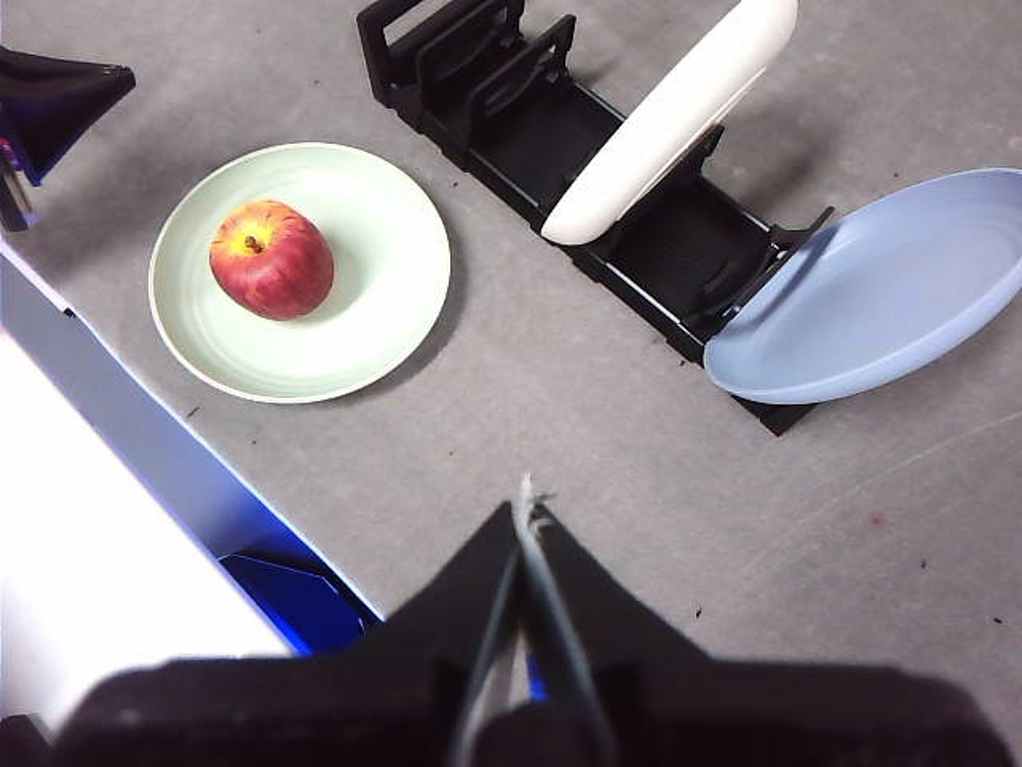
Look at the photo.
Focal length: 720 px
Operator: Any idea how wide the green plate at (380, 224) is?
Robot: around 199mm
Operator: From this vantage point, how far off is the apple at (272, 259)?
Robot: around 442mm
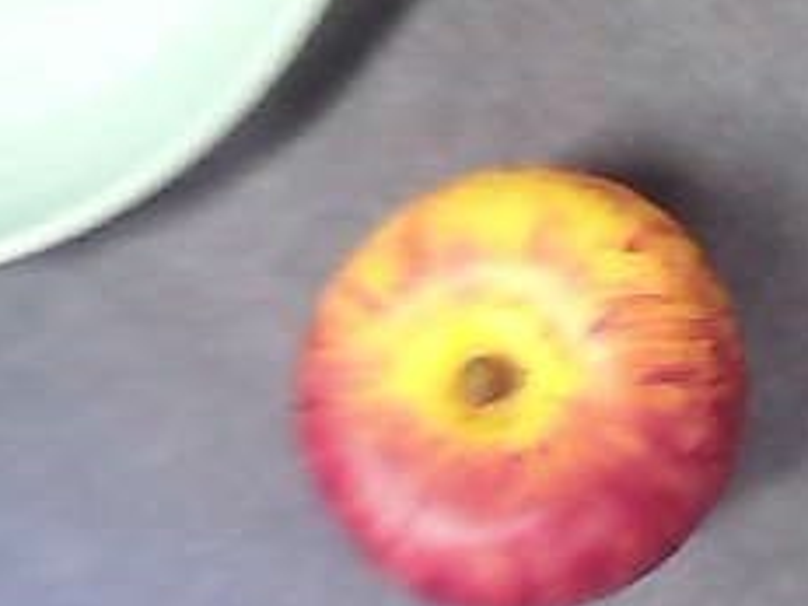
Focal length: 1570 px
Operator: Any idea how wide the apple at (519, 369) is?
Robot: around 69mm
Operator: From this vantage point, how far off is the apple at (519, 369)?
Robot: around 238mm
